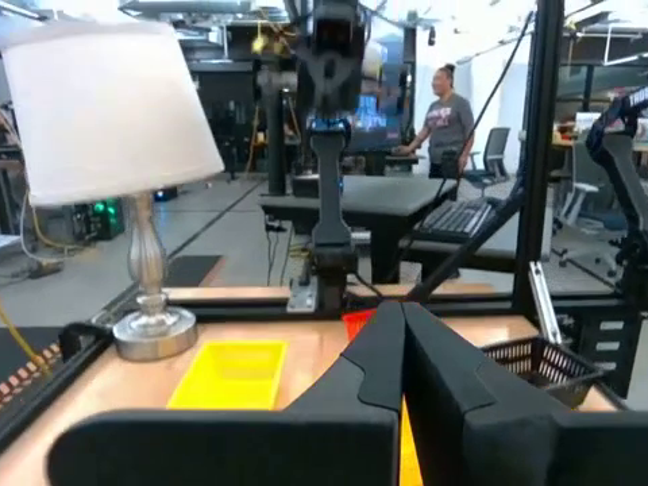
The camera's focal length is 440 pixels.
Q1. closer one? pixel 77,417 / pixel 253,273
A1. pixel 77,417

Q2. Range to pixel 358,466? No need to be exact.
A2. 4 centimeters

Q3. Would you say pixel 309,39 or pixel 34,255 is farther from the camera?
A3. pixel 34,255

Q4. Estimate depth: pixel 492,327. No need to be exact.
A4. 76 centimeters

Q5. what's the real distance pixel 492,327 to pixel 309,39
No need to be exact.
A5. 55 centimeters

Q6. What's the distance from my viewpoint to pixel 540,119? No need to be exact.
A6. 71 centimeters

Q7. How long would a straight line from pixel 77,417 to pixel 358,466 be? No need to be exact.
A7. 63 centimeters

